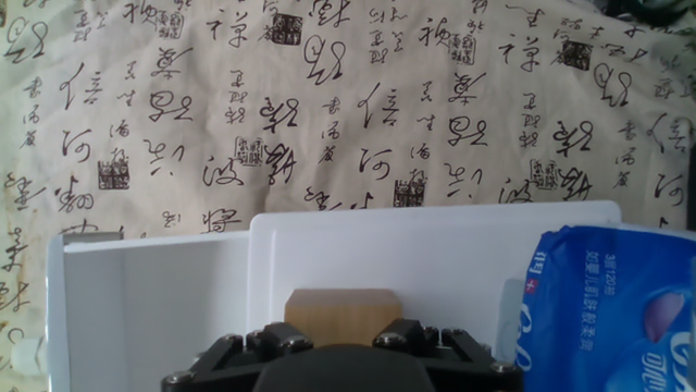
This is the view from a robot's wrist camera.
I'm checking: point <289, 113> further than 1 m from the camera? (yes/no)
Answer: No.
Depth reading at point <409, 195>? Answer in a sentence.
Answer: The depth is 0.505 m.
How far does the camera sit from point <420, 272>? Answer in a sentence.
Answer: It's 0.304 m away.
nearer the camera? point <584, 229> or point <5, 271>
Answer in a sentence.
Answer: Pretty sure it's point <584, 229>.
